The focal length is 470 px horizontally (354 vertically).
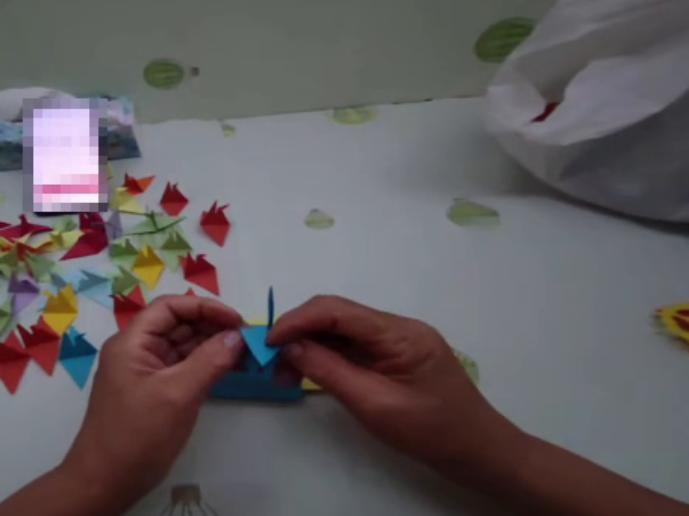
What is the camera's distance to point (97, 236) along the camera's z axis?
1.277 ft

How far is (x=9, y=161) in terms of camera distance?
45.2 centimetres

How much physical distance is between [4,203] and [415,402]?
18.12 inches

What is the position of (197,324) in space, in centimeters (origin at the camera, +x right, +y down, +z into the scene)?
(-8.3, 5.2, 26.7)

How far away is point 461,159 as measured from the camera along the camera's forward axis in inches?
22.61

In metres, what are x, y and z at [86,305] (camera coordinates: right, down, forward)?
(-0.205, 0.055, 0.346)

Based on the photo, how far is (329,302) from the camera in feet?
0.81

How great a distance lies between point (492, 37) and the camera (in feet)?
1.94

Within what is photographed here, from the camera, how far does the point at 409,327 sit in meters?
0.25

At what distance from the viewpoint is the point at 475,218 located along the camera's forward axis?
19.24 inches

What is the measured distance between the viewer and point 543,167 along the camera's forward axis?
500 mm

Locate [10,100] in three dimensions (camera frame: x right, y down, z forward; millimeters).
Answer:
(-360, -233, 425)

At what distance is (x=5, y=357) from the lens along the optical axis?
0.30 metres

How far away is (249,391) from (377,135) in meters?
0.42
